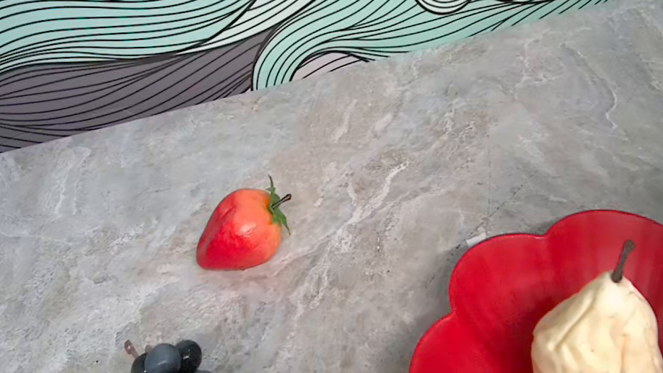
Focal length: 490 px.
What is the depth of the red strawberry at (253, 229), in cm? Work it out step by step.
True span: about 5.8 cm
Edge pixels: (213, 210), (280, 243)
Apparent span = sqrt((280 - 213)^2 + (243 - 210)^2) = 75 px
Distance = focal length * true span / apparent span = 490 * 5.8 / 75 = 37.9 cm
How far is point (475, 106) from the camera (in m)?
0.521
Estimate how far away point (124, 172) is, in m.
0.504
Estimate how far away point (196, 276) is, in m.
0.395
